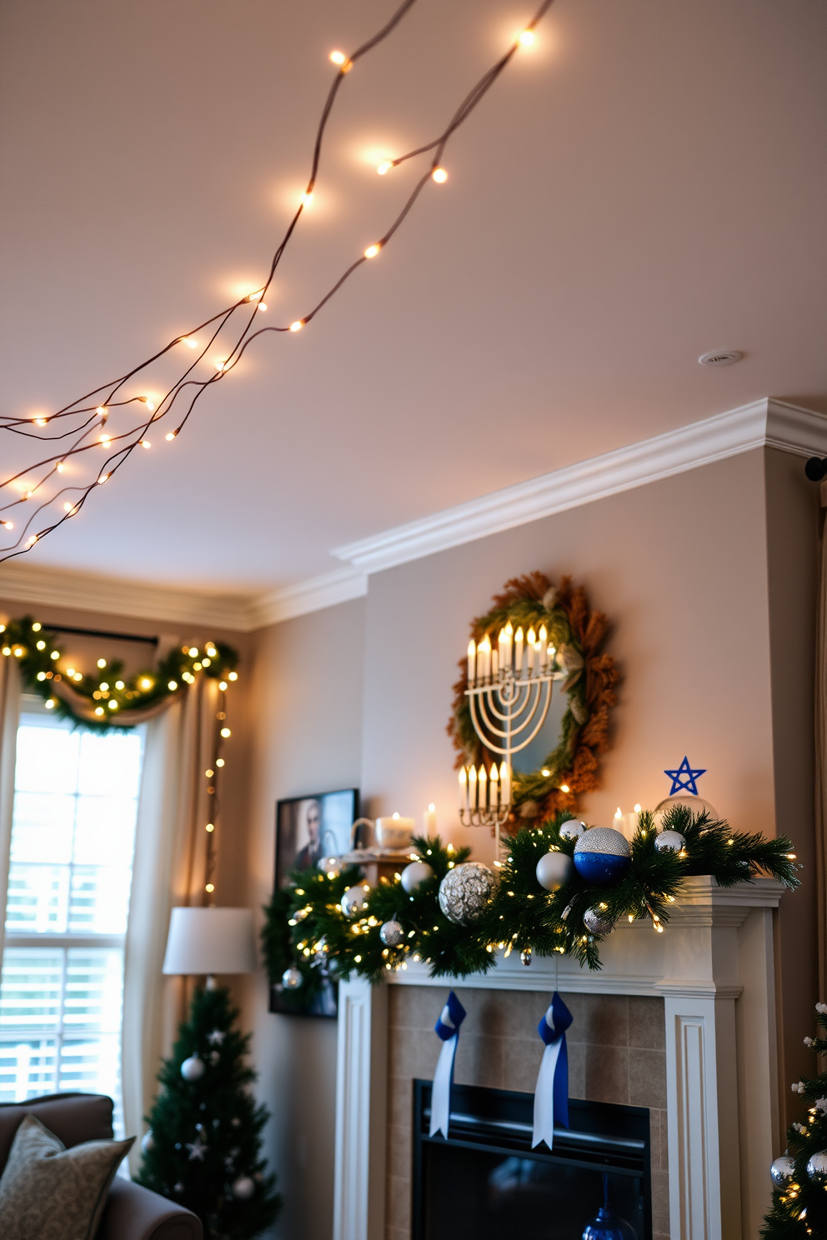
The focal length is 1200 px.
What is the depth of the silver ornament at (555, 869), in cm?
326.6
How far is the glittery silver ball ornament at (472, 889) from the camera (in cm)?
361.6
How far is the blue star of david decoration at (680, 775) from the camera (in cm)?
356.2
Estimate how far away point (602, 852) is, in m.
3.172
